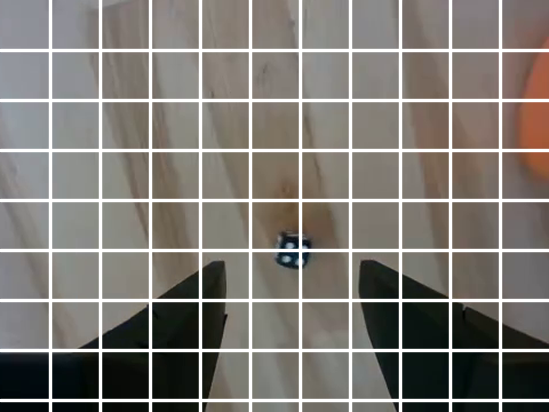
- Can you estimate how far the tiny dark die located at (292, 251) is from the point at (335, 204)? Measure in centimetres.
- The real-world distance between the point at (335, 204) and the tiny dark die located at (292, 251) is approximately 2.9 cm.
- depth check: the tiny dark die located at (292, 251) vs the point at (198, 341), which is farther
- Checking the tiny dark die located at (292, 251) against the point at (198, 341), the farther from the camera turns out to be the tiny dark die located at (292, 251).
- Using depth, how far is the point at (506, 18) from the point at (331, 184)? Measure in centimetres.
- distance from the point at (506, 18) to the point at (331, 184) is roughly 10.2 cm
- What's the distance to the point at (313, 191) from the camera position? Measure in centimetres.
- The point at (313, 191) lies at roughly 16.6 cm from the camera.
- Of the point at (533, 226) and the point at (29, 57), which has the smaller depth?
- When the point at (533, 226) and the point at (29, 57) are compared by distance to the camera, the closer is the point at (29, 57).
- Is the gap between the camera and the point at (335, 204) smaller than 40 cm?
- yes
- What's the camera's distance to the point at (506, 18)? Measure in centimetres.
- From the viewpoint of this photo, the point at (506, 18) is 16.0 cm away.
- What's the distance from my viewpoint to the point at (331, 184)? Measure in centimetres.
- In this image, the depth of the point at (331, 184) is roughly 16.6 cm.
